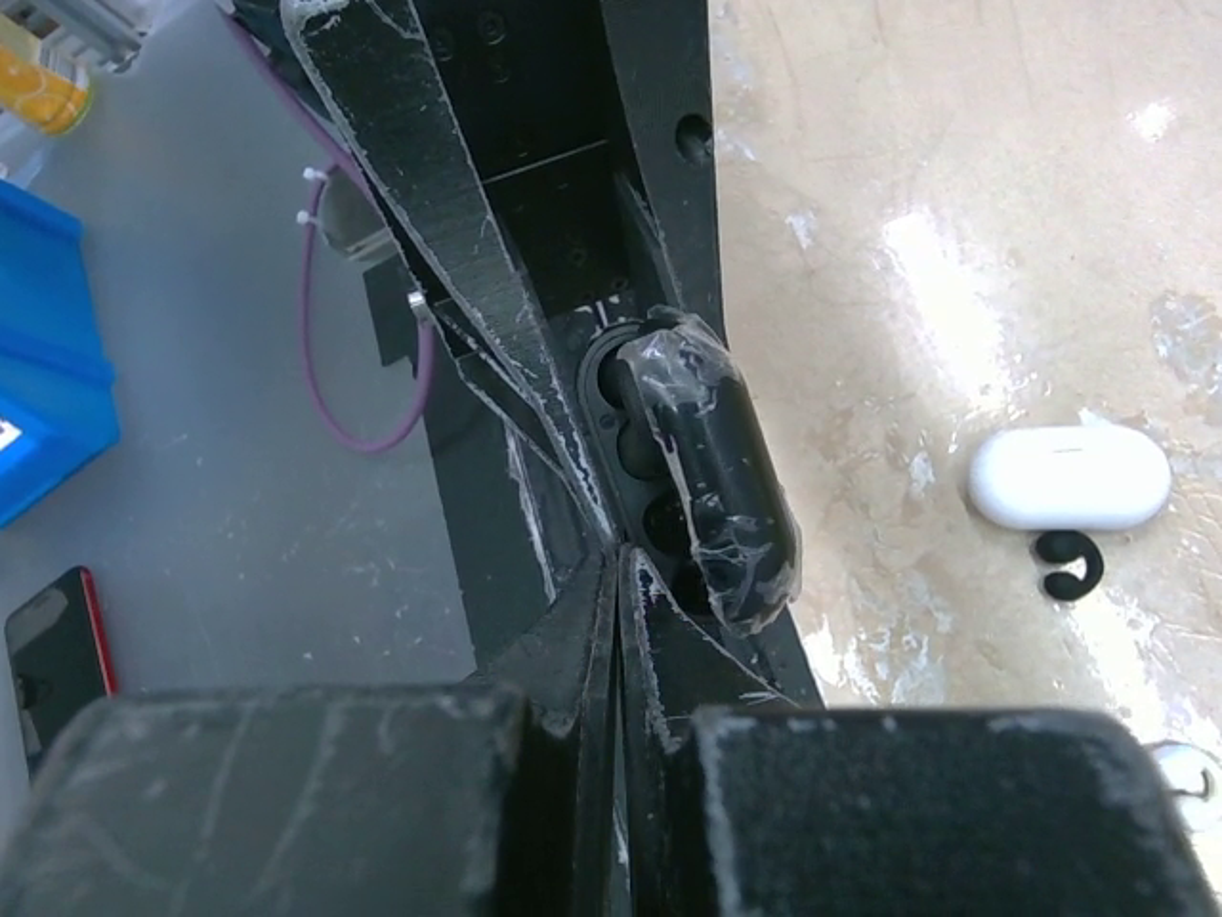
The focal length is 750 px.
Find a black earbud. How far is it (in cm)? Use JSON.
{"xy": [1054, 545], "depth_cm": 28.0}
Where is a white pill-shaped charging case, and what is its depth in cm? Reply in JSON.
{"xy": [1041, 478], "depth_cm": 27.6}
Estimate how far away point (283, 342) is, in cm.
46.0
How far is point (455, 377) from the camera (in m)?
0.405
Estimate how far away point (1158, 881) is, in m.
0.029
